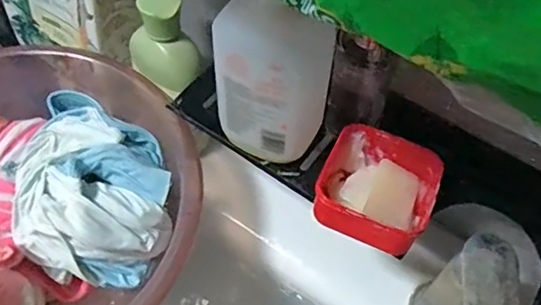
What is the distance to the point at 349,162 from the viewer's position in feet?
1.466

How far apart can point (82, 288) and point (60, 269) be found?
0.114ft

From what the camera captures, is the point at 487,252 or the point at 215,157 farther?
the point at 215,157

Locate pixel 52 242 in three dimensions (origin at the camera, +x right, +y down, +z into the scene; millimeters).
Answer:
(-195, 80, 474)

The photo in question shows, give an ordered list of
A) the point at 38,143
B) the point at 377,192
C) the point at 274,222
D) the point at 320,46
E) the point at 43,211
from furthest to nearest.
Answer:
1. the point at 274,222
2. the point at 38,143
3. the point at 43,211
4. the point at 377,192
5. the point at 320,46

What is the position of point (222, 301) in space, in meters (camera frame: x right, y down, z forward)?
(-0.053, 0.165, 0.586)

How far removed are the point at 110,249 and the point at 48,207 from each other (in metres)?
0.065

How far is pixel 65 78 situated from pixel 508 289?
21.05 inches

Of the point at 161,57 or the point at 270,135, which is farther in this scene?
the point at 161,57

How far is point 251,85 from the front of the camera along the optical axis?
0.393m

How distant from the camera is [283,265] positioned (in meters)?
0.598

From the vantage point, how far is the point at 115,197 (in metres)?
0.484

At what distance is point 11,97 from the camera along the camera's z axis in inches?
24.13

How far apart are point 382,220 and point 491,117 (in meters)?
0.176

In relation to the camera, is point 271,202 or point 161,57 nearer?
point 161,57

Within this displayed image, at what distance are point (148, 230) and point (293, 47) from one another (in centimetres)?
23.2

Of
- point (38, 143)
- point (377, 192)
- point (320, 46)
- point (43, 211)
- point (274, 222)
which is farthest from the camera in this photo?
point (274, 222)

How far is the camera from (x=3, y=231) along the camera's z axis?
0.483 m

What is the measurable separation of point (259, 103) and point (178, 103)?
0.402ft

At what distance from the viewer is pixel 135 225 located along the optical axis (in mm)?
481

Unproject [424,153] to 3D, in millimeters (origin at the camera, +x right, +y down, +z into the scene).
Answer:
(125, 1, 430)

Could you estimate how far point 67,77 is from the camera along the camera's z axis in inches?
25.56

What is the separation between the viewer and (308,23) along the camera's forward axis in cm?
35.3
